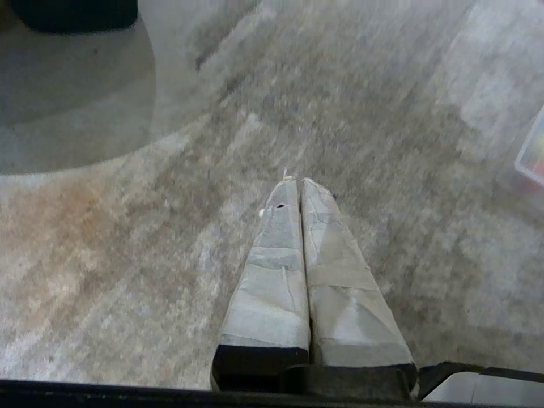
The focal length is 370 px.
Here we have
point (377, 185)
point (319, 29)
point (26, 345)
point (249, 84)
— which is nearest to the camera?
point (26, 345)

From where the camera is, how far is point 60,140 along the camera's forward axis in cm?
71.2

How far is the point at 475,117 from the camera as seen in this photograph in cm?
80.8

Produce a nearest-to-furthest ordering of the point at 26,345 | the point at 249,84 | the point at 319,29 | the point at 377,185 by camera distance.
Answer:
the point at 26,345, the point at 377,185, the point at 249,84, the point at 319,29

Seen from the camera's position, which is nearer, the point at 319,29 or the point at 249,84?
the point at 249,84

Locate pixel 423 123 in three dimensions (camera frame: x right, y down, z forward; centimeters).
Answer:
(32.2, -17.2, 79.1)

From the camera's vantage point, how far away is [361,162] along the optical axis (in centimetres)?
74.8

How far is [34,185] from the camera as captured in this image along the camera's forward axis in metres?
0.678

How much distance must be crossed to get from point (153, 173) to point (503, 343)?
0.709m

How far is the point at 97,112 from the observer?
73.7 centimetres

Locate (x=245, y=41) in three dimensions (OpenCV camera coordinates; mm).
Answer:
(-61, -367, 828)

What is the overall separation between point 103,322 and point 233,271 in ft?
0.764

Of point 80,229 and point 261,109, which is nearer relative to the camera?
point 80,229

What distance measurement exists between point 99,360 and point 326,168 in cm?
53.0

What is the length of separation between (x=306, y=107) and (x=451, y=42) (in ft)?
1.326

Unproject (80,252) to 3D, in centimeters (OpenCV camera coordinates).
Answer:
(-34.2, 8.6, 64.3)

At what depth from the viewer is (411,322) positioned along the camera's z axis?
0.651 metres

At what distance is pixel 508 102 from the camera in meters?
0.830

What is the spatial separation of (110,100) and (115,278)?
36.9 centimetres

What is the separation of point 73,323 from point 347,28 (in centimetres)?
83.6

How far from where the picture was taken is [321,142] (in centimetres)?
75.6

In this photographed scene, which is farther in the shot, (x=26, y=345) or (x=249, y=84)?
(x=249, y=84)

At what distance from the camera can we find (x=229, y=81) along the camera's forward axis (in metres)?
0.788
